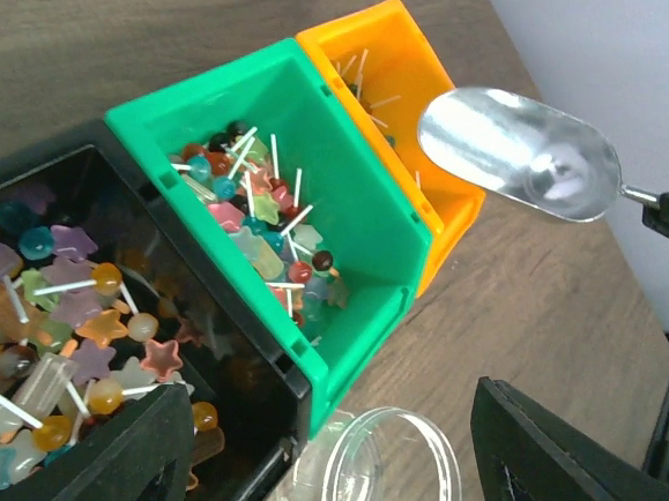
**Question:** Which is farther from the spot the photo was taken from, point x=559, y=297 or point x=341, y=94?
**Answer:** It would be point x=559, y=297.

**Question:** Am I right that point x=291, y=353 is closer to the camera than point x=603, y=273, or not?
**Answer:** Yes

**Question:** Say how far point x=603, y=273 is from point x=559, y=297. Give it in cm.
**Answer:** Approximately 12.6 cm.

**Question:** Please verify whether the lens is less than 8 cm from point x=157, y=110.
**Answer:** No

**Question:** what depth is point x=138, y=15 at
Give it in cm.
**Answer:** It's about 28.6 cm away.

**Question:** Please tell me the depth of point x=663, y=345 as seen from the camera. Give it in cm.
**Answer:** That's 61.8 cm.

